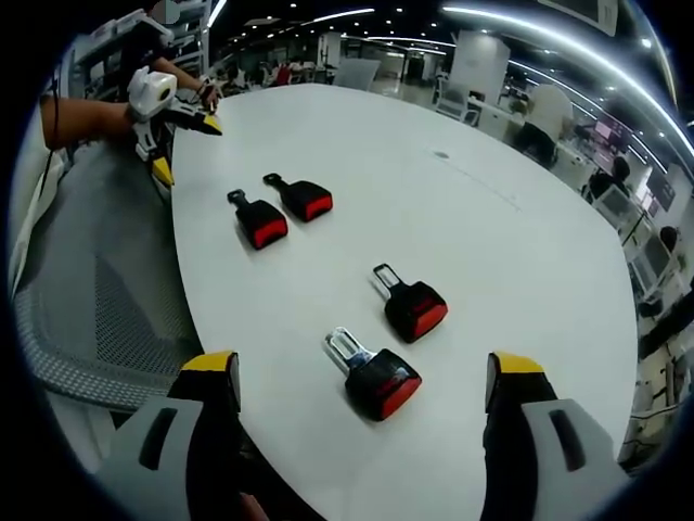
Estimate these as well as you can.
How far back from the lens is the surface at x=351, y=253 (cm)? The range from the camera to the surface at x=351, y=253 is 30.0 centimeters.
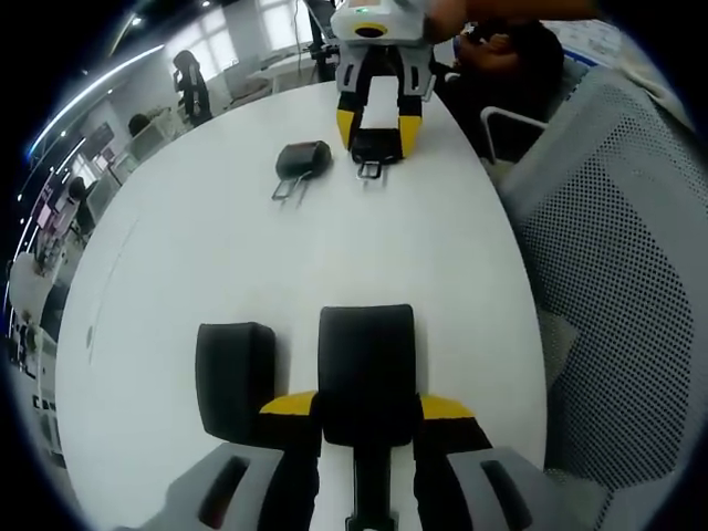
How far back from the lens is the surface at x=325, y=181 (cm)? The range from the camera to the surface at x=325, y=181 is 21.7 centimeters.
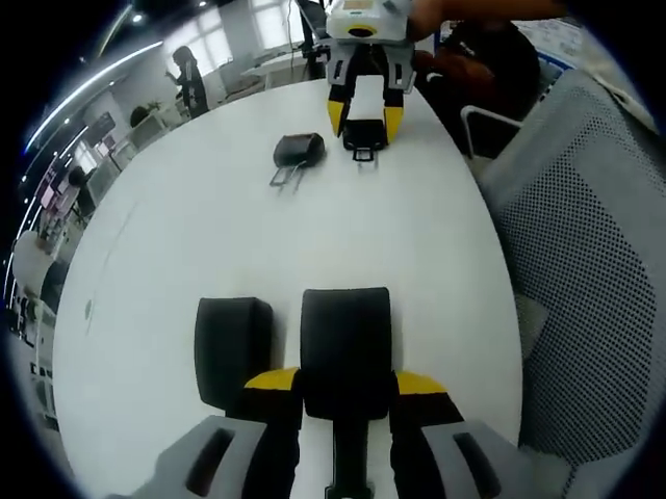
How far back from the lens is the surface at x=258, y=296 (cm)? The range from the camera to the surface at x=258, y=296 is 15.8 centimeters.
